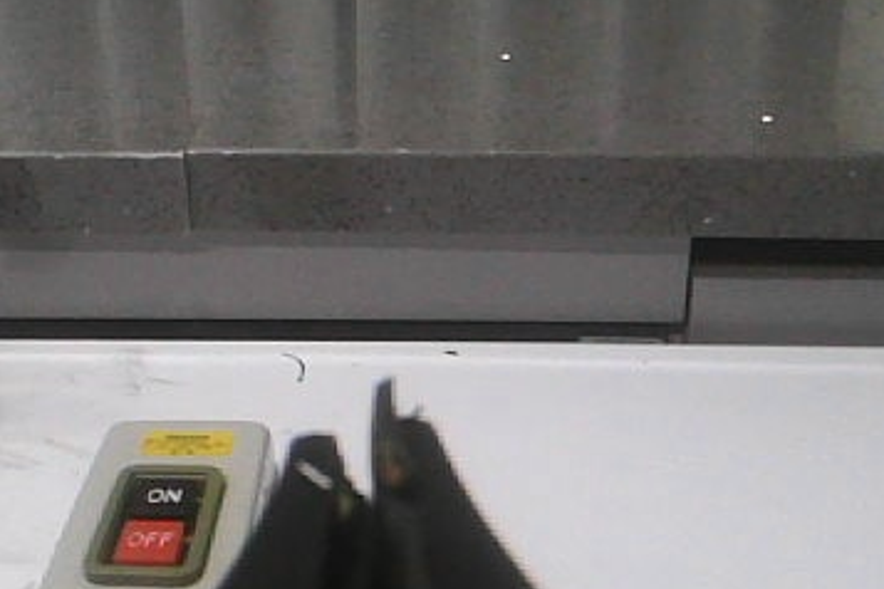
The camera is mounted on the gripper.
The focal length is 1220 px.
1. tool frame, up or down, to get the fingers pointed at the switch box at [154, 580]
Down
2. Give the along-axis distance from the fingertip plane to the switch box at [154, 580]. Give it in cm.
17.5 cm
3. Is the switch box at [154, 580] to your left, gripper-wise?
Yep
